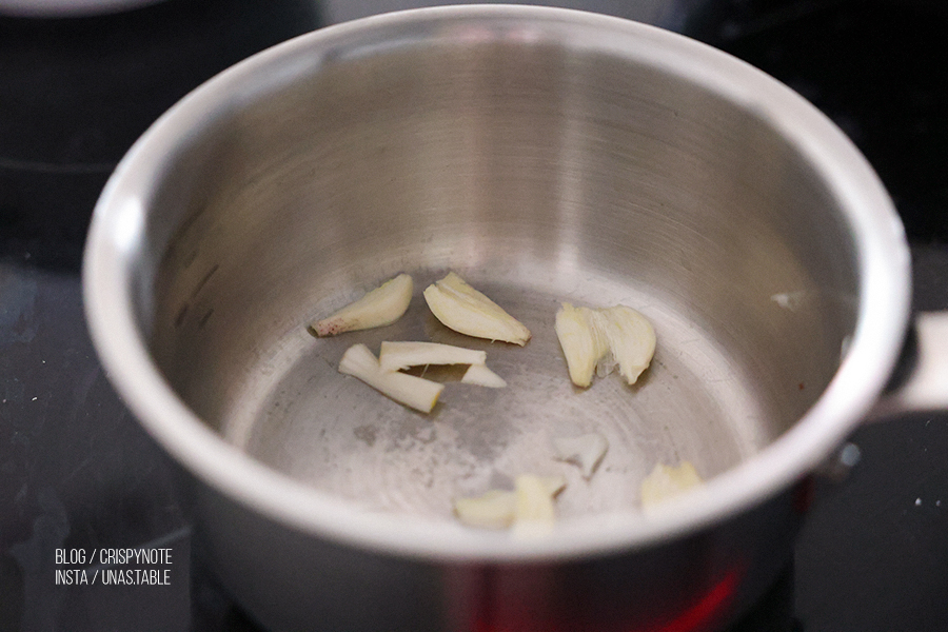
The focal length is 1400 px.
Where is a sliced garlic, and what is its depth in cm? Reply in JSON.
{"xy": [472, 312], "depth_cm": 32.4}
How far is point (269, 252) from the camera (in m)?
0.32
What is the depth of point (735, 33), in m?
0.39
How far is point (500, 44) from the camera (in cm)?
31.1
